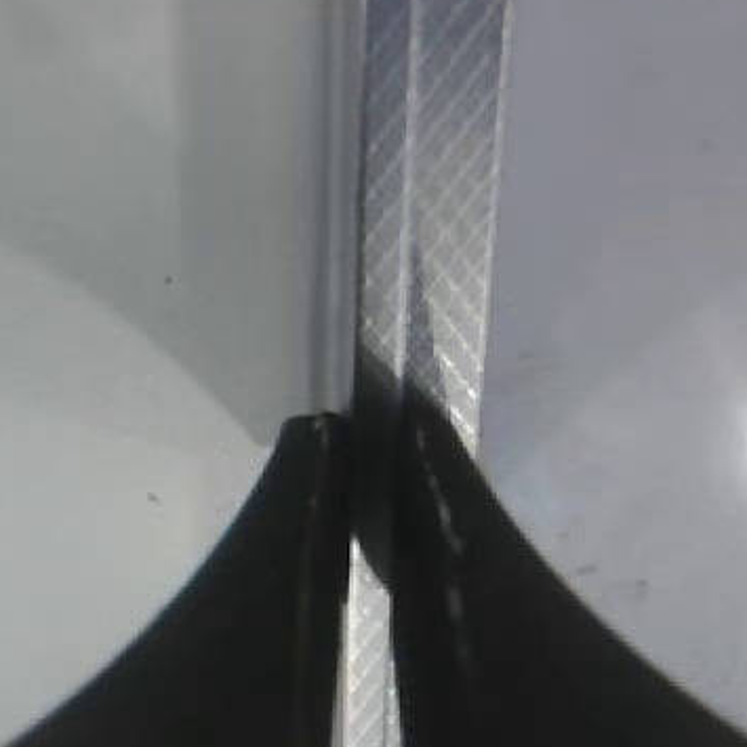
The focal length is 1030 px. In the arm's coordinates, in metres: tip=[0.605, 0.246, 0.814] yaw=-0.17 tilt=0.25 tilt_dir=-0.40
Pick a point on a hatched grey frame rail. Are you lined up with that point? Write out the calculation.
Hatched grey frame rail: pixel (434, 131)
Where the gripper would land: (349, 463)
Offset right in the image ≈ 0.010 m
Offset up in the image ≈ 0.043 m
Image right, in the arm's axes = (cos(yaw), sin(yaw)) = (cos(-0.17), sin(-0.17)) = (0.986, -0.169)
Image up, in the arm's axes = (-sin(yaw), cos(yaw)) = (0.169, 0.986)
Move = offset right · image right + offset up · image up = 0.010 · (0.986, -0.169) + 0.043 · (0.169, 0.986) = (0.017, 0.041) m
Target = tip + move = (0.605, 0.246) + (0.017, 0.041) = (0.622, 0.287) m
Length of the move = √(0.017² + 0.041²) = 0.044 m
Lined up (within 0.02 m)? 0.044 ≥ 0.02, so no
